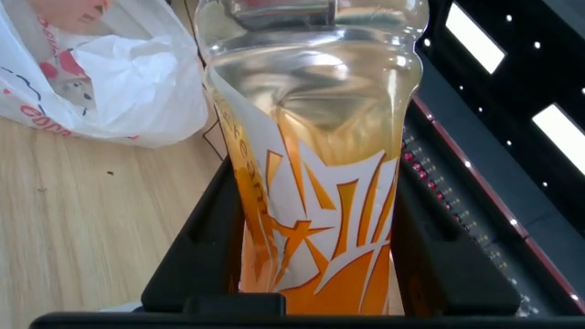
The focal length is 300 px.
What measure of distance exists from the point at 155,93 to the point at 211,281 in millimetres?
211

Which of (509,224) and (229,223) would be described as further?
(509,224)

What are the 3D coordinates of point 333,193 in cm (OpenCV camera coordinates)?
(1.1, 0.8, 8.0)

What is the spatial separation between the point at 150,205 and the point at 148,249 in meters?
0.052

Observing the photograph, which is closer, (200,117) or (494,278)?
(494,278)

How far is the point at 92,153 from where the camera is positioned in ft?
0.881

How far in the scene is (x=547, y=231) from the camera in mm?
1767

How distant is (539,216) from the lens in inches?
71.11

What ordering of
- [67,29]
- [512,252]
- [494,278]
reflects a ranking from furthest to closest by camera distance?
[512,252], [67,29], [494,278]

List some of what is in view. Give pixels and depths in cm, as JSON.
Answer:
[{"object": "bottle", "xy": [314, 174], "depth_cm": 7.8}]

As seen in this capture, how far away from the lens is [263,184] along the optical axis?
0.082 metres

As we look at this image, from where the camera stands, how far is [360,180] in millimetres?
80

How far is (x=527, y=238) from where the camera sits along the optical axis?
1.701 m

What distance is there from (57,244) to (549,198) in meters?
2.407

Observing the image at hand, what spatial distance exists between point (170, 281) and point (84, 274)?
0.597 ft

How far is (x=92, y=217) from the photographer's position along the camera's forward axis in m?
0.231

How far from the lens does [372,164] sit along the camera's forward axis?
0.263 ft

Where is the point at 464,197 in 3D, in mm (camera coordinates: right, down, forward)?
(1074, 213, 1869)
